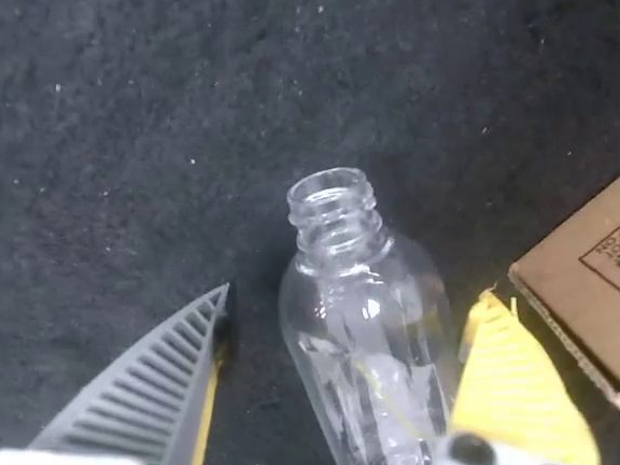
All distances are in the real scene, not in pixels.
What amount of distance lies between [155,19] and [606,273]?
0.397 ft

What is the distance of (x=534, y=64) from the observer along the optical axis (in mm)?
122

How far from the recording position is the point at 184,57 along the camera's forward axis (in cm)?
11.6

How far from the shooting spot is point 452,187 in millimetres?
135

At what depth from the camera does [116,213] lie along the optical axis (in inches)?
5.13

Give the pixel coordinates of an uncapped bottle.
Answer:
(366, 352)

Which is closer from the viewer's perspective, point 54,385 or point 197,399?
point 197,399

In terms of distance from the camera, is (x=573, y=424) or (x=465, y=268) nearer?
(x=573, y=424)

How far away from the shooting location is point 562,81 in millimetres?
125

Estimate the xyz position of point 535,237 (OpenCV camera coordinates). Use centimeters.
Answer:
(6.4, 0.1, 14.3)

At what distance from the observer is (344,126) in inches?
4.92

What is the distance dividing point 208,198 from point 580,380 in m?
0.133

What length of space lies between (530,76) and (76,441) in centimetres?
12.5

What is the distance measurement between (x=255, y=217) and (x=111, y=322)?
55mm

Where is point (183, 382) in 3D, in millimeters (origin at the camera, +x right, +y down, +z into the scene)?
(-25, 30, 97)

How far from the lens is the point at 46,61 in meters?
0.114

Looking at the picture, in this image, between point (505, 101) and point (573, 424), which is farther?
point (505, 101)

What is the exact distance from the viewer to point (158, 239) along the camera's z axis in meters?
0.134
